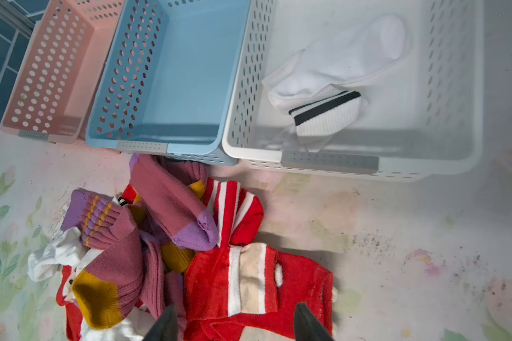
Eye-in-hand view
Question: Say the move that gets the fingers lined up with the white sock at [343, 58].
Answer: Right 14.9cm, up 11.0cm.

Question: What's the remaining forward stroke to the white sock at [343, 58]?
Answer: About 26.5cm.

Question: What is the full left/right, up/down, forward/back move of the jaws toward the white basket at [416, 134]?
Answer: Right 21.3cm, up 3.4cm, forward 18.5cm.

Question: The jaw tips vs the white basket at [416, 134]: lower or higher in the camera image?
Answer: Lower.

